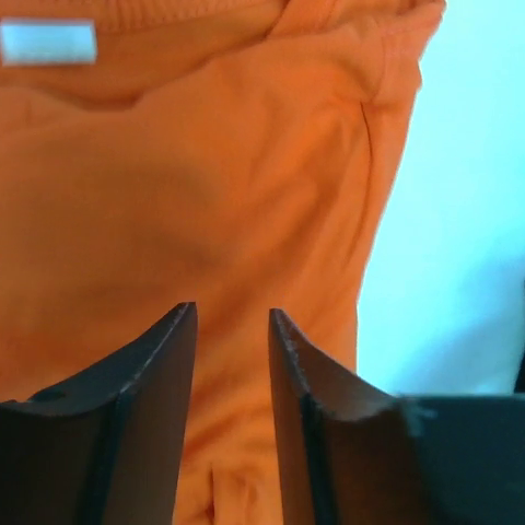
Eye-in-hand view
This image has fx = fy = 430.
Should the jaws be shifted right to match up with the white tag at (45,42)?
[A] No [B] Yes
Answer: A
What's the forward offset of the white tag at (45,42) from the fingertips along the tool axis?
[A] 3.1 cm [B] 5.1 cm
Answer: B
